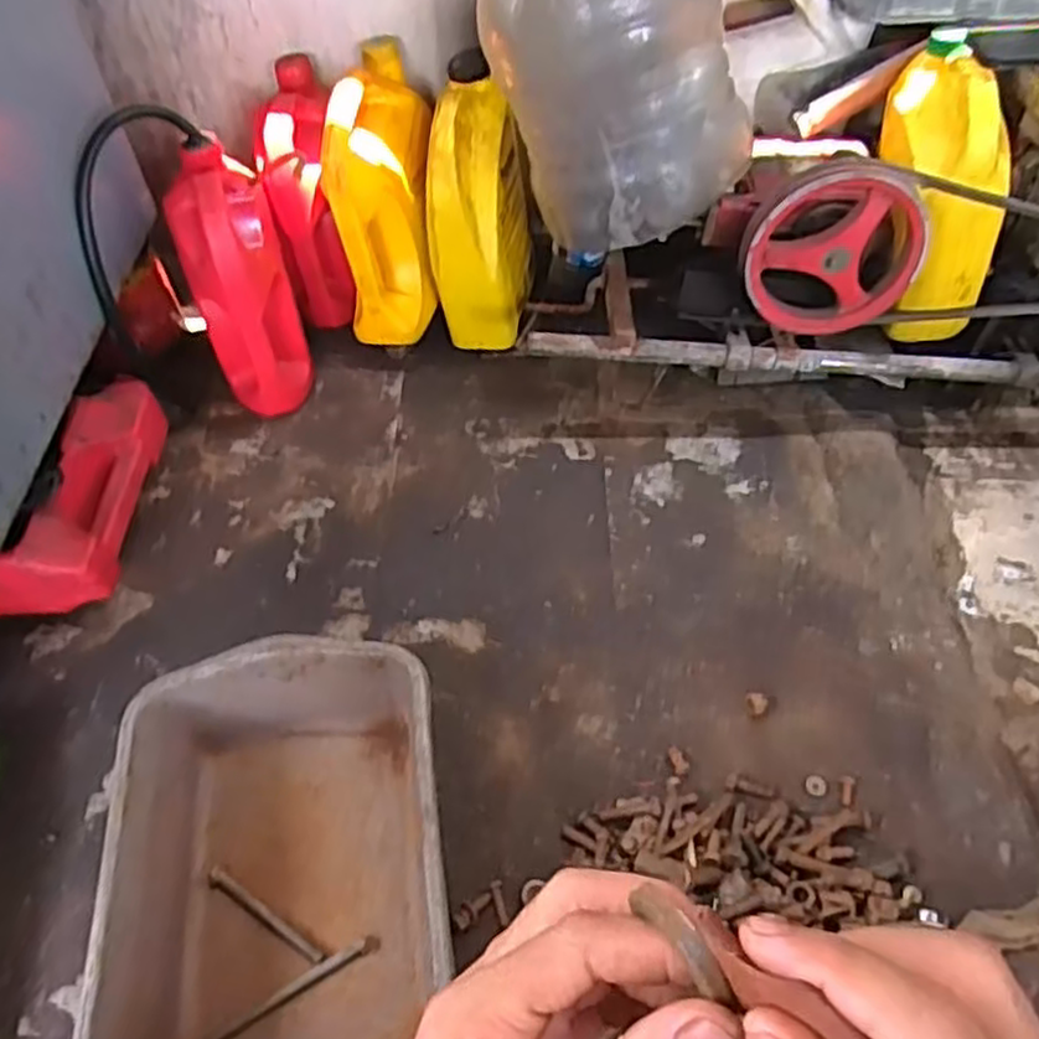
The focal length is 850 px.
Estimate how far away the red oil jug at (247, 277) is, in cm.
105.8
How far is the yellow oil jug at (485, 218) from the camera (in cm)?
111.4
